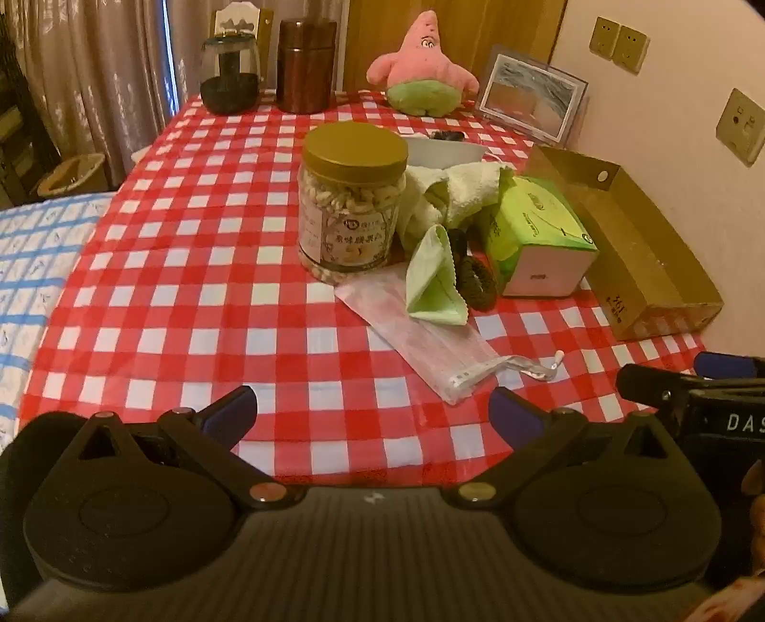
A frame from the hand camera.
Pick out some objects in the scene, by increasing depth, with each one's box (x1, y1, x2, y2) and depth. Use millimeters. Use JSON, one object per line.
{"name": "clear plastic jar", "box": [298, 122, 407, 284], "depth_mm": 271}
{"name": "clear plastic bag", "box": [335, 264, 563, 405], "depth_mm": 303}
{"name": "light green cloth", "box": [405, 224, 468, 325], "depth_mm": 304}
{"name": "green tissue box", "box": [478, 171, 597, 297], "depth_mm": 307}
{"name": "white towel", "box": [396, 162, 507, 253], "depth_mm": 370}
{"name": "brown cardboard box", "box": [524, 147, 723, 340], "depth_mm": 416}
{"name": "brown metal canister", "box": [276, 18, 337, 114], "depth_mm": 540}
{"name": "black glass teapot", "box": [200, 31, 261, 115], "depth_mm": 552}
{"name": "pink starfish plush toy", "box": [367, 11, 479, 117], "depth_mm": 585}
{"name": "picture frame", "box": [475, 45, 588, 147], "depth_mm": 604}

